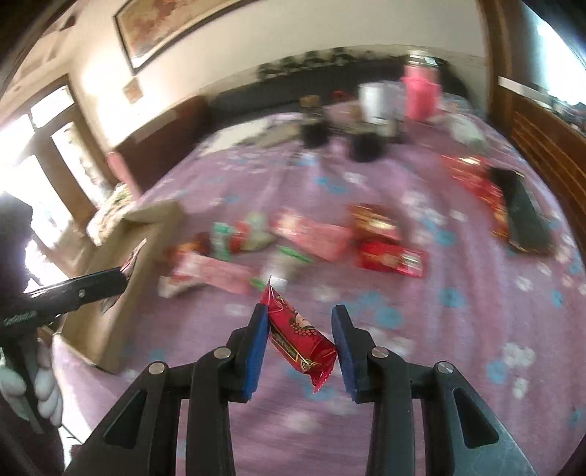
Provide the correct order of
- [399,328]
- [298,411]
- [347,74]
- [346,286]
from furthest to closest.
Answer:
[347,74] > [346,286] > [399,328] > [298,411]

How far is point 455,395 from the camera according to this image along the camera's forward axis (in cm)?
5.3

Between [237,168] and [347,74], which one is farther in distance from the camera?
[347,74]

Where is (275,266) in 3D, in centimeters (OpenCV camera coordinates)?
(-2.5, 1.5, 24.2)

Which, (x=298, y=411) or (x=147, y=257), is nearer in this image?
(x=298, y=411)

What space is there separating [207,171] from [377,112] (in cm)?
39.2

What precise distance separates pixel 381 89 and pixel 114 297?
0.476 meters

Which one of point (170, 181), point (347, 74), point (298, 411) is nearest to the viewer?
point (298, 411)

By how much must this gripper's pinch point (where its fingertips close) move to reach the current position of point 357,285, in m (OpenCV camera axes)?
(0.053, -0.006, 0.073)

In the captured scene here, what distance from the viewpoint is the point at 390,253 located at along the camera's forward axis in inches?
7.71

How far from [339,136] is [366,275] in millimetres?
338

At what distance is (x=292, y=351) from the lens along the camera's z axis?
10.5 centimetres

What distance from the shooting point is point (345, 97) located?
93.3cm

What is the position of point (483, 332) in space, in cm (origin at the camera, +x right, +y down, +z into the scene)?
(15.8, 6.8, 13.5)

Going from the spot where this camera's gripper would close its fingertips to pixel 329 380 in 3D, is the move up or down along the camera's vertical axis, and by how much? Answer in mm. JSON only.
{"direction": "down", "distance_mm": 62}

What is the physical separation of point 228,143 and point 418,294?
61.2cm

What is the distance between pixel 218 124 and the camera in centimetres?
147.9

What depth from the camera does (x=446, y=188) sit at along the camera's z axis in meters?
0.249

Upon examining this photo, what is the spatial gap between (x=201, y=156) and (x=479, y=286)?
2.240 ft

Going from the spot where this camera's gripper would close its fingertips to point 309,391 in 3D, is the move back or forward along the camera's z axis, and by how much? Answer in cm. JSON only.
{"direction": "forward", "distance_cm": 2.1}

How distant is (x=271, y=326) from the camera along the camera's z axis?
0.116 metres

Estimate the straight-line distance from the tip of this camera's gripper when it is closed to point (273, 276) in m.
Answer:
0.108

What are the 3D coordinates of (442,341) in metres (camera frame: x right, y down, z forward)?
(0.117, 0.072, 0.145)

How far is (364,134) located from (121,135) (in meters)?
3.201

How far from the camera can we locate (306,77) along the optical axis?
1141 millimetres

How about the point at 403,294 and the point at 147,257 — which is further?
the point at 147,257

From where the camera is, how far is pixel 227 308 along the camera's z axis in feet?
0.719
